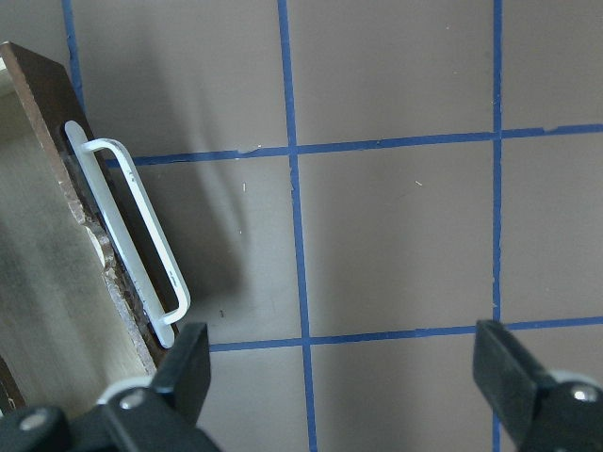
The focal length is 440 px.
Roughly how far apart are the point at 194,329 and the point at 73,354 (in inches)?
13.60

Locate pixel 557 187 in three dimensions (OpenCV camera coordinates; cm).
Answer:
(29.1, -4.3, 51.7)

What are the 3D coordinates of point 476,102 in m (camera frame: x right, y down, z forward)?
(0.189, -0.138, 0.499)

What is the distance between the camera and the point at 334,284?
535 mm

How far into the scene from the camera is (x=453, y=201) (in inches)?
20.40

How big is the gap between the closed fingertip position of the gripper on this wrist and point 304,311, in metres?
0.387

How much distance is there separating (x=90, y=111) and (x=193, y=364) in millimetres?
462

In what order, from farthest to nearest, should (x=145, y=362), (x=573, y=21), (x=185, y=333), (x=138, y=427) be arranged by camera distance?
(x=573, y=21)
(x=145, y=362)
(x=185, y=333)
(x=138, y=427)

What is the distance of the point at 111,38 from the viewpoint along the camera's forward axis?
0.485 metres

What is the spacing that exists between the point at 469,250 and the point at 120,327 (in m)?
0.392

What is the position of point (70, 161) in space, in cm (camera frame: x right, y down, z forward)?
(-18.0, -4.7, 33.3)

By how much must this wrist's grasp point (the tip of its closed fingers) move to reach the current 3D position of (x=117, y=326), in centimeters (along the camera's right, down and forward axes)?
(-19.1, 5.7, 25.3)

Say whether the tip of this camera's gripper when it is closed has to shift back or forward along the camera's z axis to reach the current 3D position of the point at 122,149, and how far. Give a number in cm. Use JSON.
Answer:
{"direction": "forward", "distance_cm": 19.5}

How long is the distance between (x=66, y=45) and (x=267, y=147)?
0.246 metres

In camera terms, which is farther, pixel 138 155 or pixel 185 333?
pixel 138 155

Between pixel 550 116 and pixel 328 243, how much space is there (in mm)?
293

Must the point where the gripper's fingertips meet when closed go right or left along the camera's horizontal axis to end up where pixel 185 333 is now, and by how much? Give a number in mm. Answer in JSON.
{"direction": "left", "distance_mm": 51}

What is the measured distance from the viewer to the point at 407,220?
0.522 meters

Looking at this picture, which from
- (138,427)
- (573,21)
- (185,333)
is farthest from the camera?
(573,21)

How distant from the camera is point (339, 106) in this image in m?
0.499

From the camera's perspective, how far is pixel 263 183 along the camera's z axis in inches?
20.20

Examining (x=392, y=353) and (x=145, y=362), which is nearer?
(x=145, y=362)

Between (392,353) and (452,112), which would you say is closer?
(452,112)

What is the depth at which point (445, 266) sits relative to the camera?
532 millimetres

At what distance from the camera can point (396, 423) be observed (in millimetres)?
567

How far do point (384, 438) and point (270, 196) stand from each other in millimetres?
346

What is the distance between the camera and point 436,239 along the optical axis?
526 millimetres
